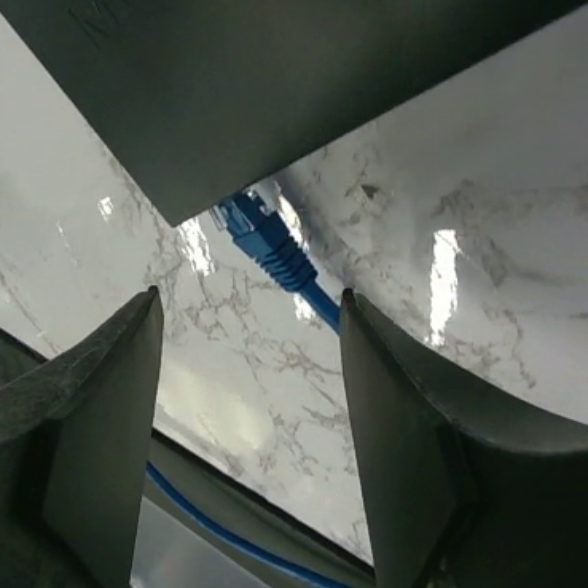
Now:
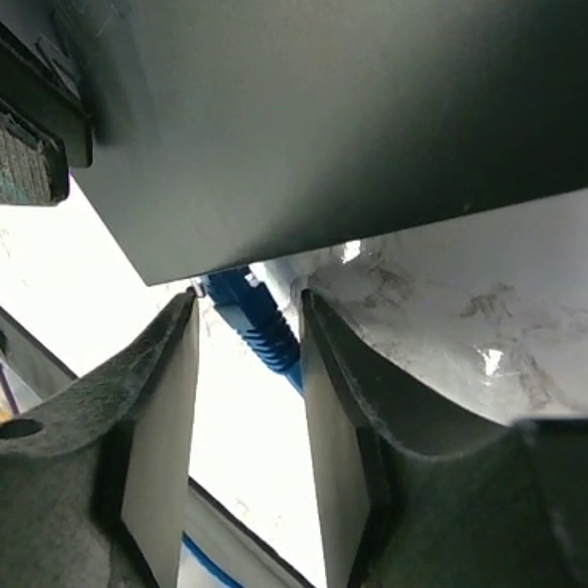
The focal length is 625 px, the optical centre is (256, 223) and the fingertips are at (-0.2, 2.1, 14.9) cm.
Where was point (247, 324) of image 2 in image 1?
[265, 248]
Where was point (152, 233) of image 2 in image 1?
[176, 163]
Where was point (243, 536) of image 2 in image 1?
[242, 497]
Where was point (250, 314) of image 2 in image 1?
[268, 238]
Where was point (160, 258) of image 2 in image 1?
[184, 190]
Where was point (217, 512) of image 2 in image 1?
[209, 474]
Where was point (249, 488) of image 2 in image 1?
[253, 442]
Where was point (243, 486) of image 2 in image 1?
[245, 442]
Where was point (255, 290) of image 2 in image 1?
[269, 219]
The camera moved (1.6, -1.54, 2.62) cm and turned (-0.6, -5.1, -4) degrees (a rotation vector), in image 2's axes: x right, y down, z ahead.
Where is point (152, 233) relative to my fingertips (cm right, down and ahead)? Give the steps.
Same point in image 1: (176, 163)
Lens distortion: small
With the camera's turn undone = (176, 163) rotated by (0.6, 5.1, 4) degrees = (237, 153)
Disparity in x = 237 - 152 = 85 px
Pixels from centre = 237 - 256 = -19 px
Depth = (focal length * move right - pixels from centre * move ahead) / disparity = (625 * 1.6 - (-19) * 2.62) / 85 = (1000 - (-49.78)) / 85 = 1049.78 / 85 = 12.4 cm
Right of the camera = (x - centre x) * depth / focal length = (152 - 256) * 12.4 / 625 = -2.1 cm
Down from the camera = (y - centre y) * depth / focal length = (233 - 223) * 12.4 / 625 = 0.2 cm
From the fingertips = (right, down, depth) - fingertips = (-2.1, 0.2, 12.4) - (-0.2, 2.1, 14.9) = (-1.9, -1.9, -2.5) cm
Between the fingers? no
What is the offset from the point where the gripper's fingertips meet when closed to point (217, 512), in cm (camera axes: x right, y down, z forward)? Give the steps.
Same point in image 1: (209, 474)
Lens distortion: small
With the camera's turn undone = (209, 474) rotated by (0.6, 5.1, 4) degrees = (248, 464)
Disparity in y = 464 - 512 = -48 px
Pixels from centre = 464 - 223 = 241 px
Depth = (focal length * move down - pixels from centre * move ahead) / disparity = (625 * (-1.54) - 241 * 2.62) / (-48) = (-962.5 - 631.42) / (-48) = -1593.92 / (-48) = 33.2 cm
Right of the camera = (x - centre x) * depth / focal length = (217 - 256) * 33.2 / 625 = -2.1 cm
Down from the camera = (y - centre y) * depth / focal length = (512 - 223) * 33.2 / 625 = 15.4 cm
From the fingertips = (right, down, depth) - fingertips = (-2.1, 15.4, 33.2) - (-0.2, 2.1, 14.9) = (-1.9, 13.3, 18.3) cm
Between the fingers? no
